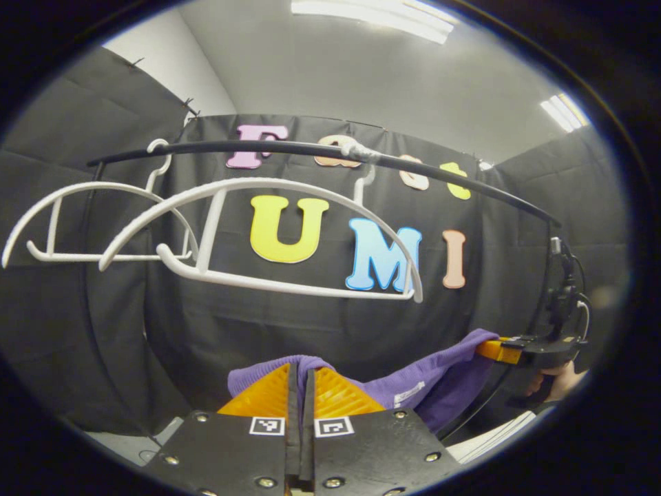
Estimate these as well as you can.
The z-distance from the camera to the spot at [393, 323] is 0.850 m.
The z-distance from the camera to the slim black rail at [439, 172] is 0.264 m.
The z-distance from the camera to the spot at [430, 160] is 1.128 m.
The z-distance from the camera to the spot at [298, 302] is 0.807 m.
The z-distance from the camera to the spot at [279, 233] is 0.901 m.
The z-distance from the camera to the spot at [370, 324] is 0.832 m.
